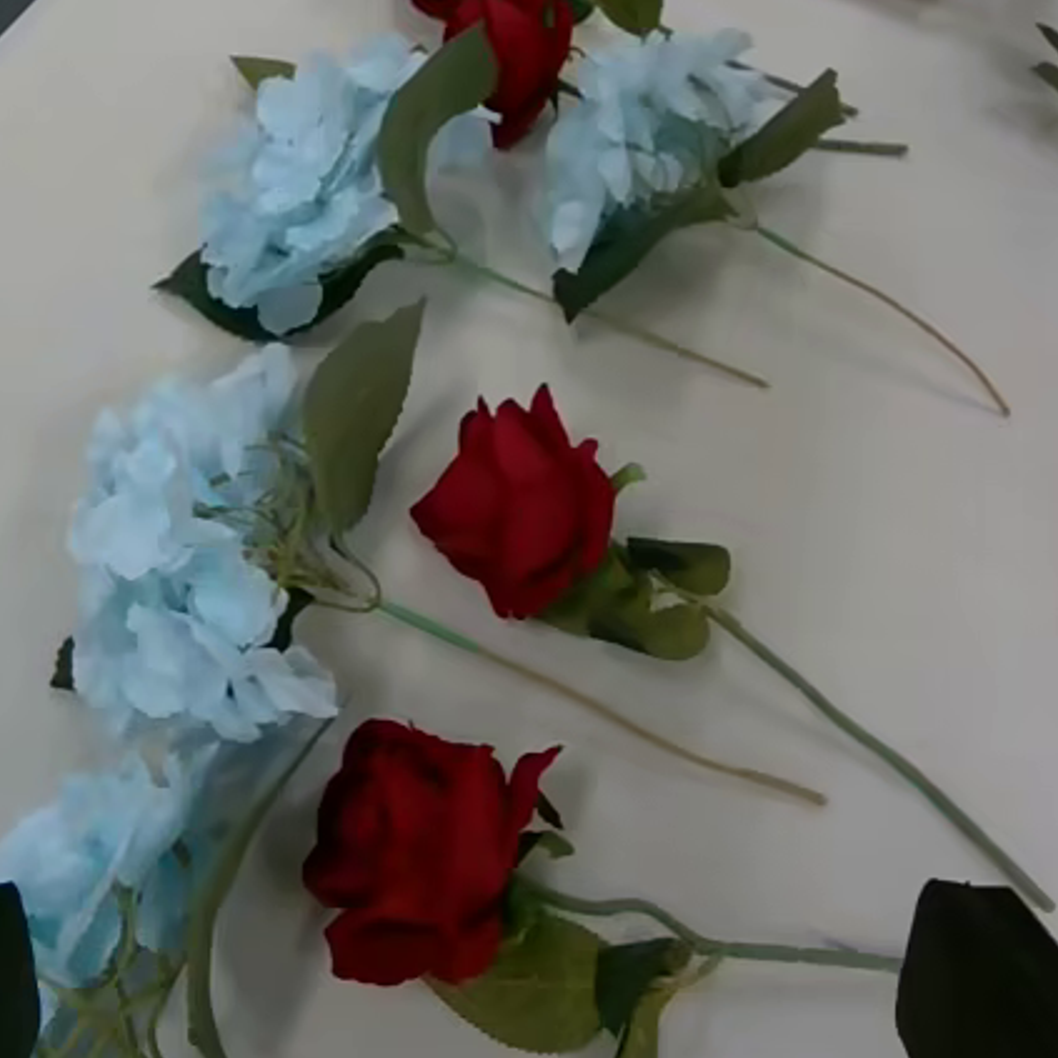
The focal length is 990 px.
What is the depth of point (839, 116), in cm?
53.0
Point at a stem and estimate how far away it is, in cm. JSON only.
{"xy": [771, 236], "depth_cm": 56.0}
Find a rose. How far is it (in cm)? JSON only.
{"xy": [416, 854], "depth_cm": 30.2}
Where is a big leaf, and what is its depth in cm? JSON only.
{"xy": [351, 408], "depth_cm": 38.9}
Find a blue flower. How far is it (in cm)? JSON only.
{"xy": [308, 186], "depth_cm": 41.0}
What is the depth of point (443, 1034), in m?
0.34
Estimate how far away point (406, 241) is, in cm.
48.8
